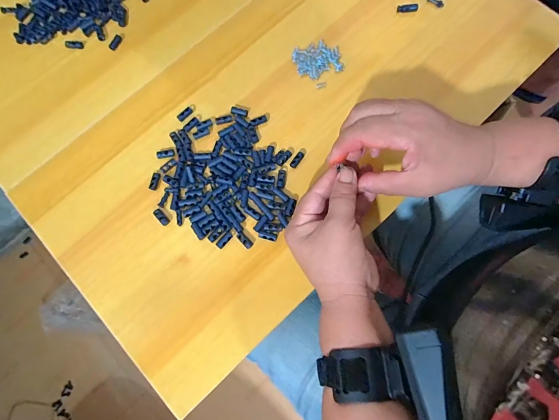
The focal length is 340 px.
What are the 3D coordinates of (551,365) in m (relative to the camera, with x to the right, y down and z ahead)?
(0.156, 0.089, 0.193)

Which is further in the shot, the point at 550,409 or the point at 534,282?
the point at 534,282

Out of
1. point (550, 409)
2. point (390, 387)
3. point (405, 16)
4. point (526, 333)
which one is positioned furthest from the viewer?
point (405, 16)

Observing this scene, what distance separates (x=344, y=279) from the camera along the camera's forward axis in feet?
0.864

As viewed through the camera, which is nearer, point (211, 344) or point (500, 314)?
point (500, 314)

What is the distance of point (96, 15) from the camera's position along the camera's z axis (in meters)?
0.393

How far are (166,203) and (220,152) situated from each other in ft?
0.249

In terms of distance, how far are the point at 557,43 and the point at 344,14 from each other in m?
0.241

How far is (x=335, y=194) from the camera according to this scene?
0.934 ft

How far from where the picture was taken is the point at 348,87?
1.236 feet

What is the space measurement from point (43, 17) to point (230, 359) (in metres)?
0.438

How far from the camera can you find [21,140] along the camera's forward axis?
36.9 centimetres

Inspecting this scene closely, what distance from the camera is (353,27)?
38.9cm

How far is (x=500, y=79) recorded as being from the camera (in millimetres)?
371

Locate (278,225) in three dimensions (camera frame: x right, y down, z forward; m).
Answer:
(-0.001, 0.015, 0.333)

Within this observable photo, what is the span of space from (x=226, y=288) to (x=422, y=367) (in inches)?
7.16

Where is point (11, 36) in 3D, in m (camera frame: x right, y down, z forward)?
(-0.311, -0.201, 0.390)

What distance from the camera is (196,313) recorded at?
323 millimetres

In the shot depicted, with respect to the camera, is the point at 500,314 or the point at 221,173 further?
the point at 221,173

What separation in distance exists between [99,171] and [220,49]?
0.633ft

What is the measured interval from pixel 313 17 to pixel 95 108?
0.270m

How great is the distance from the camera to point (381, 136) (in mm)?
257

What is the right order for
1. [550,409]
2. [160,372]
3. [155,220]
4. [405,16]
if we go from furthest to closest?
[405,16], [155,220], [160,372], [550,409]
